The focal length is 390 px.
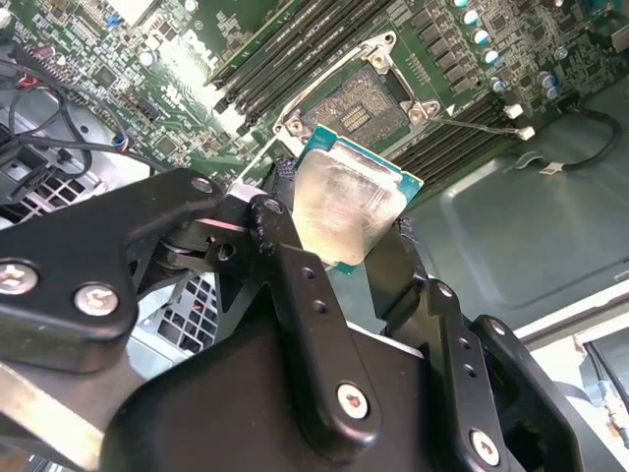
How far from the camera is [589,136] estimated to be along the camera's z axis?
245 millimetres

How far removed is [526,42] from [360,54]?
0.347 ft

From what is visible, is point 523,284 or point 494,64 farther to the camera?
point 494,64

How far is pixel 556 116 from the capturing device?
0.27 m

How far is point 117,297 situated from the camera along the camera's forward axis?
6.3 cm

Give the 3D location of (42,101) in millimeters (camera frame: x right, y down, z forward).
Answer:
(-193, -95, 275)

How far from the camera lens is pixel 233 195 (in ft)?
0.39

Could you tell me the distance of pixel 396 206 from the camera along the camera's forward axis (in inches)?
5.70

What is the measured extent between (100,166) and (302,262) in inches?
11.48

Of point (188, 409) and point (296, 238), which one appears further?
point (296, 238)

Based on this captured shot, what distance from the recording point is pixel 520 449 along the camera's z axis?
0.09 meters

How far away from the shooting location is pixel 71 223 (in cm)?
7.1

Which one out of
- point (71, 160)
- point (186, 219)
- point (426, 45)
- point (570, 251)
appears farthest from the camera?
point (71, 160)

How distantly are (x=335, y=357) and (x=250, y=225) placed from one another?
0.05 meters

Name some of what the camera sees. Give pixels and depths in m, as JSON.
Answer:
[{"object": "cpu", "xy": [345, 207], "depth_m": 0.145}]

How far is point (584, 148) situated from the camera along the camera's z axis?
0.24 m

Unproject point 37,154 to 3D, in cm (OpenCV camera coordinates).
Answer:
(-17.7, -5.1, 24.8)

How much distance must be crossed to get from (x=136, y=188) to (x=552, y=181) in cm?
25.1
